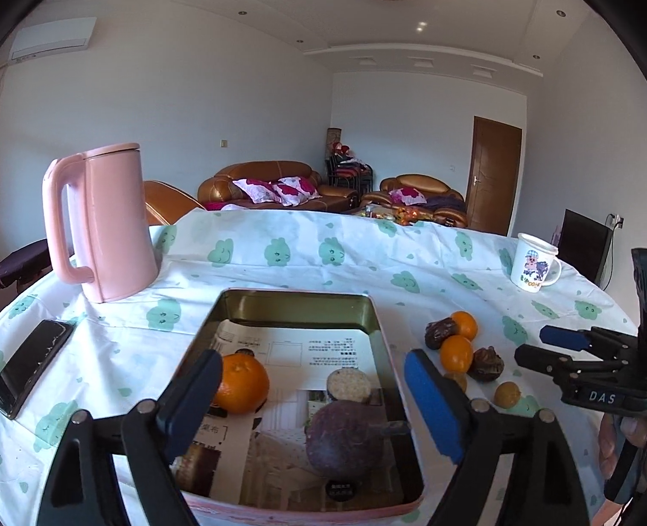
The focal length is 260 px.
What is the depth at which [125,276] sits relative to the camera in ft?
0.94

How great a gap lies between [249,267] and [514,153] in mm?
4695

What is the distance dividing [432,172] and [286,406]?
4.50 meters

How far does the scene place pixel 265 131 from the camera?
3.13 meters

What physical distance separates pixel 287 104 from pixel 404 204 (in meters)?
2.23

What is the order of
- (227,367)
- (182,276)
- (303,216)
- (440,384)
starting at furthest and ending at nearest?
(303,216), (182,276), (227,367), (440,384)

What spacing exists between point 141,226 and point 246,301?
21.7 centimetres

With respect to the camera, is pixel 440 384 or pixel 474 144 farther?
pixel 474 144

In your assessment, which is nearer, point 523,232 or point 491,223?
point 523,232

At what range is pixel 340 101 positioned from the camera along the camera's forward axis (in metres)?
4.22

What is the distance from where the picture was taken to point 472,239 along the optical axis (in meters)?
0.49

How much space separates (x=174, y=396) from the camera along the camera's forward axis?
2.63 inches

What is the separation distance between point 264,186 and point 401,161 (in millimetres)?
2669

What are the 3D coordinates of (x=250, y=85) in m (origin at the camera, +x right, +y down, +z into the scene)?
(-0.877, -2.259, 2.646)

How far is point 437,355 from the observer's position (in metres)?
0.23

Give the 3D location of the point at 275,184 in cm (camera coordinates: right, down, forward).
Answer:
(-52.0, -86.7, 275.2)

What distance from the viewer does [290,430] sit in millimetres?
155

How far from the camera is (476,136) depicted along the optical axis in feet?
11.21

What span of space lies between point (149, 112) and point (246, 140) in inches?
53.00

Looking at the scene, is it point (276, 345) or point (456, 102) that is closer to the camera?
point (276, 345)

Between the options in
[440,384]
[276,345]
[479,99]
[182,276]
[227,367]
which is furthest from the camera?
[479,99]

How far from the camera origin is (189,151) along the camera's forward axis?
225.1 cm

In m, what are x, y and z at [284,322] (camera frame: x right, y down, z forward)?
(-0.042, 0.063, 0.269)
